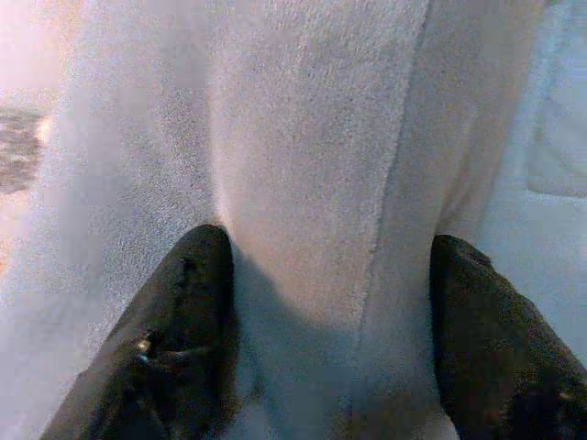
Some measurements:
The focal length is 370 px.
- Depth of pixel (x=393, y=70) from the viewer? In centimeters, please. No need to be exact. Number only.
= 6
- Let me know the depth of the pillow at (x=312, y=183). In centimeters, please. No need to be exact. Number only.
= 7
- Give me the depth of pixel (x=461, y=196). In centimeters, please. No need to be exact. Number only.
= 9
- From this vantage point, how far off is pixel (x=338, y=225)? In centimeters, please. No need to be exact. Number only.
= 7
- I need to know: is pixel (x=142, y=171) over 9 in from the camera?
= No
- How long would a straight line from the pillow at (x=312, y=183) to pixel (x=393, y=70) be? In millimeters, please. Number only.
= 25
